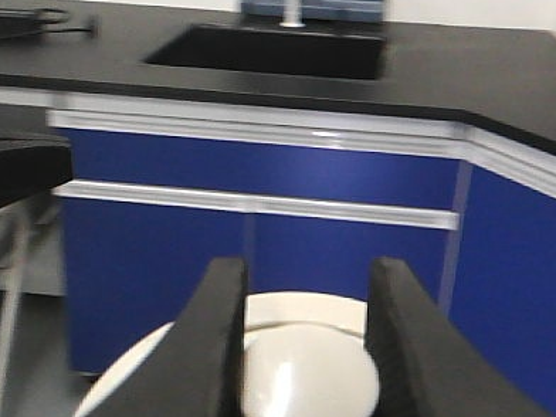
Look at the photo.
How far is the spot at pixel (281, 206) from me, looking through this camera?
135 cm
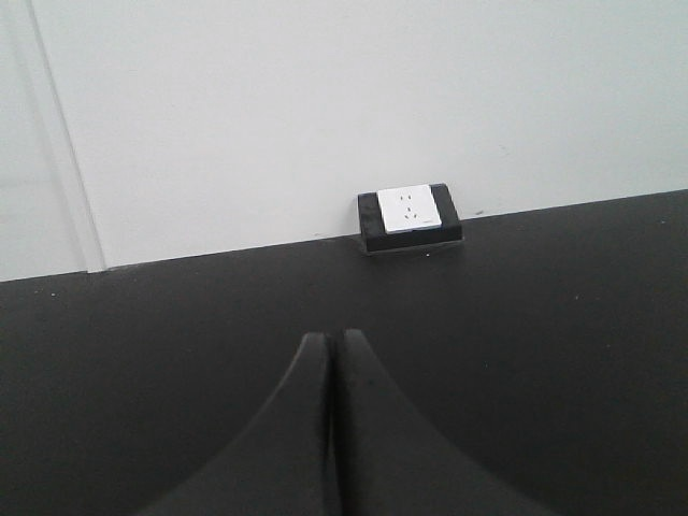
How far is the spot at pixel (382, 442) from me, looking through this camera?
8 cm
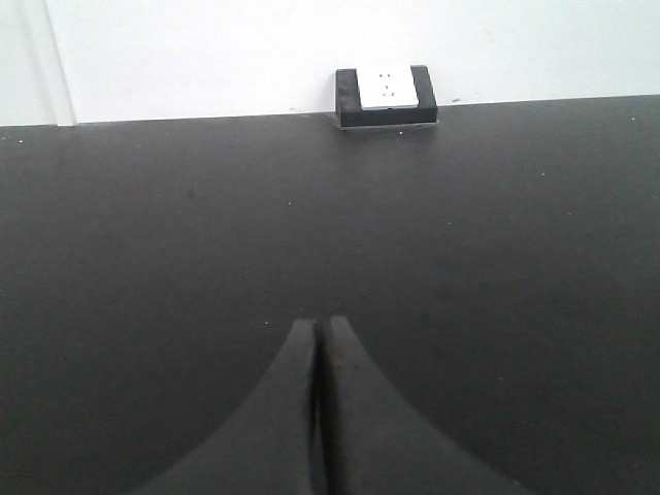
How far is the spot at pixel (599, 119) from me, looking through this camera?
76 cm
